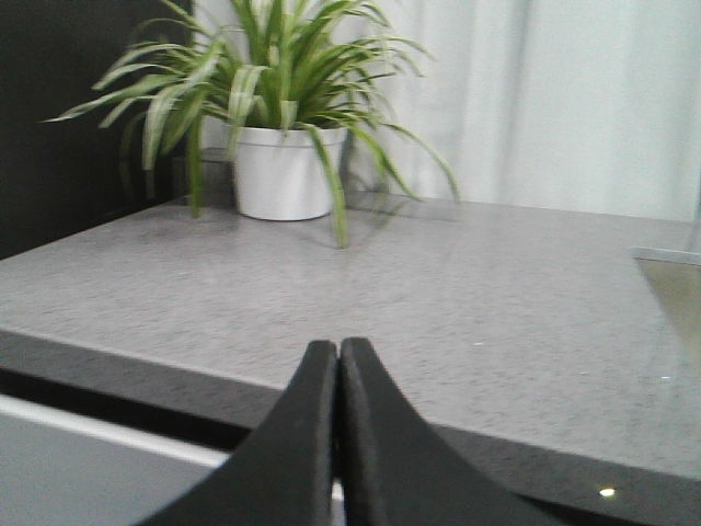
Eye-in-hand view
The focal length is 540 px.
When you look at this photo, can you tell me which of the two, the spot at column 458, row 327 or the spot at column 332, row 169, is positioned farther away from the camera that took it? -> the spot at column 332, row 169
How far is the spot at column 169, row 103 away from the spot at column 306, row 419, in cm? No need to be exact. -> 53 centimetres
Of the spot at column 169, row 103 and the spot at column 16, row 79, which is a longer way from the camera? -> the spot at column 16, row 79
What's the z-distance of the spot at column 319, row 372 from the camera, in cm? No need to be exact. -> 10 centimetres
What distance separates the spot at column 306, row 419 from the camera, in cm? No need to be exact. -> 8 centimetres
What depth does the camera see the spot at column 96, row 481 at, in cm? No need to be exact. -> 44 centimetres
